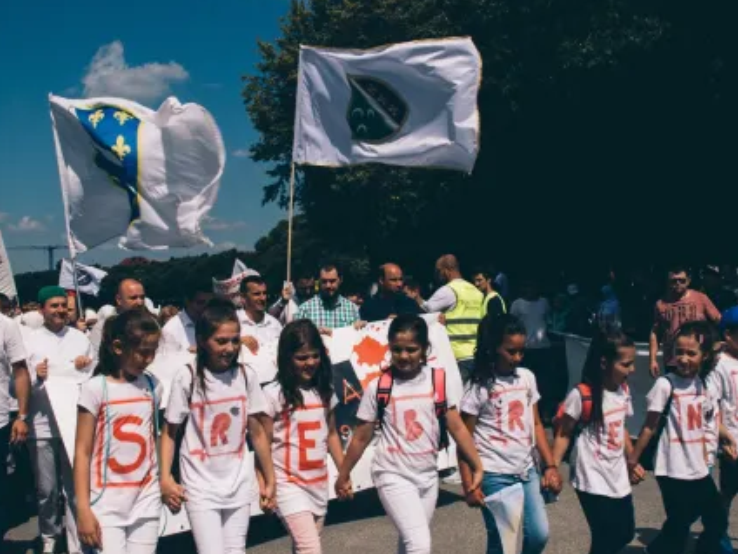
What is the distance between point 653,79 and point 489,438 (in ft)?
44.0

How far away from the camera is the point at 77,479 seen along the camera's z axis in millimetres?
4169

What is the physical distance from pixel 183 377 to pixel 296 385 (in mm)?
586

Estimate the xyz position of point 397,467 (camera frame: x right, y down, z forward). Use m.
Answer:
(0.15, 0.96, 4.67)

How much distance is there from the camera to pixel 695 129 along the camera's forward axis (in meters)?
16.4

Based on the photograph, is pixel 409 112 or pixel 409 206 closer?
pixel 409 112

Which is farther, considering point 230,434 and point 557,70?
point 557,70

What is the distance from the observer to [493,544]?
4900 mm

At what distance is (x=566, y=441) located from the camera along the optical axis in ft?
16.2

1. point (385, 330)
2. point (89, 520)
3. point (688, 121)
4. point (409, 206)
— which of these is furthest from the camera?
point (409, 206)

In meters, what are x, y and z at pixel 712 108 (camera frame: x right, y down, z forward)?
(5.92, -2.89, 15.74)

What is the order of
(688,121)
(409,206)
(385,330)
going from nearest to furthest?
(385,330) → (688,121) → (409,206)

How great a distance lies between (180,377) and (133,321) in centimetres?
38

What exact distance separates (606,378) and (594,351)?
16cm

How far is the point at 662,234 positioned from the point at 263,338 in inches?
538

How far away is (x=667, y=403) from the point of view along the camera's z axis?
5.02m

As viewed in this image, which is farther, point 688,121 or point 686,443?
point 688,121

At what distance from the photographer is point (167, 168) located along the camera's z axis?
805 cm

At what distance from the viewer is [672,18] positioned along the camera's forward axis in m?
15.6

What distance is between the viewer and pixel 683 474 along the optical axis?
4968mm

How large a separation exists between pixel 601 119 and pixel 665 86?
1.94 meters

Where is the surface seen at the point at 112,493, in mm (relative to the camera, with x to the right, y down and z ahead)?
(-1177, 993, 4252)

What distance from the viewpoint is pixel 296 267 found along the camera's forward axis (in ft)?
101
